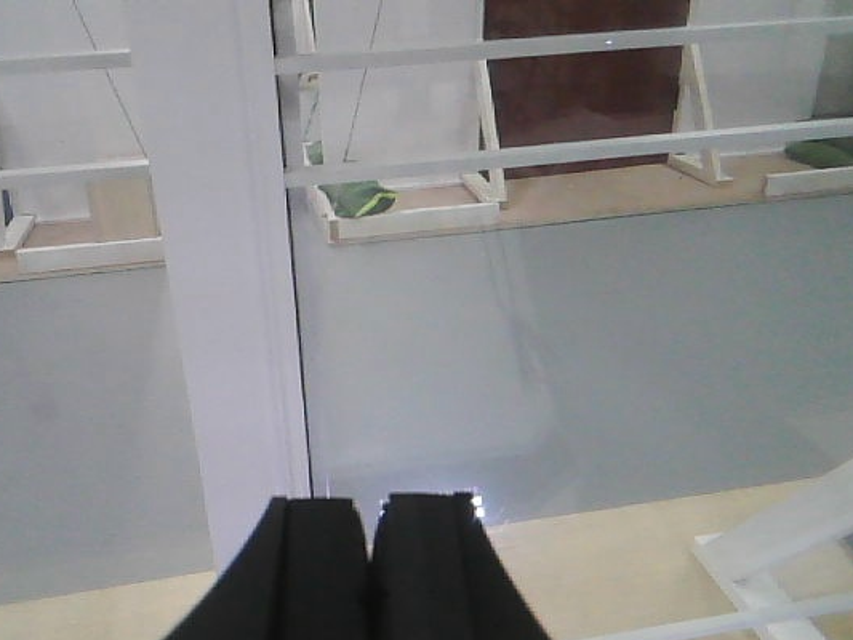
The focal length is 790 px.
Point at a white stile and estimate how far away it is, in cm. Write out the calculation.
Location: (220, 288)
Edge pixels: (171, 285), (292, 272)
Size in the image = sqrt((292 - 171)^2 + (285 - 272)^2) = 122 px
Real size: about 7.6 cm
Depth = focal length * real size / size in the image = 790 * 7.6 / 122 = 49.2 cm
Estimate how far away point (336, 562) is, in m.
0.096
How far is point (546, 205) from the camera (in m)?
0.537
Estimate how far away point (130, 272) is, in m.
0.514
